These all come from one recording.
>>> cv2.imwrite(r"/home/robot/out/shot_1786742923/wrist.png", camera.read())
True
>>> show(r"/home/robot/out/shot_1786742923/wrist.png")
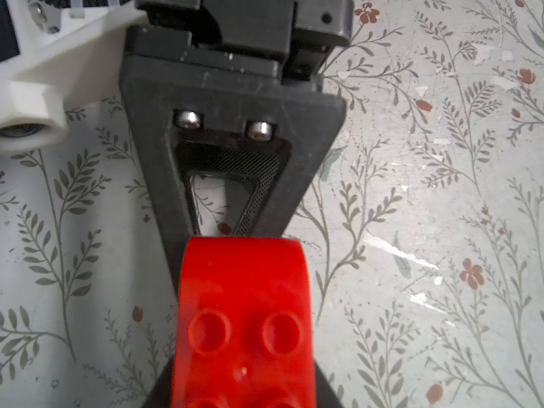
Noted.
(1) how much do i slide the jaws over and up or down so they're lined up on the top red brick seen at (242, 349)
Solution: Translate 0.1 cm to the right and 2.6 cm up.
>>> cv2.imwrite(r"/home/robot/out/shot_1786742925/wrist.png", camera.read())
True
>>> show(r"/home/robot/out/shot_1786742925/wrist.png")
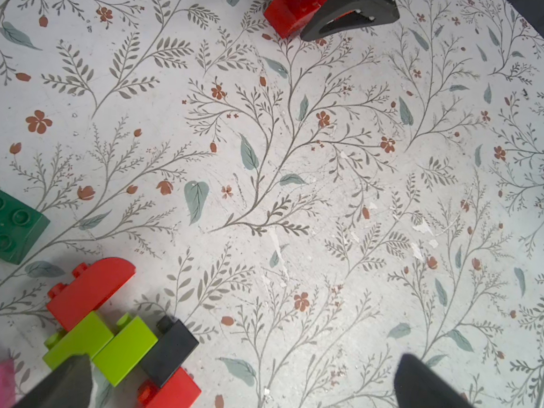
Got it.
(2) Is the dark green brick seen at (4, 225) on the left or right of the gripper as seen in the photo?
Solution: The dark green brick seen at (4, 225)? left.
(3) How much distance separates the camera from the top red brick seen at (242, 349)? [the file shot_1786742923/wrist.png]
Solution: 7.1 cm from the camera.
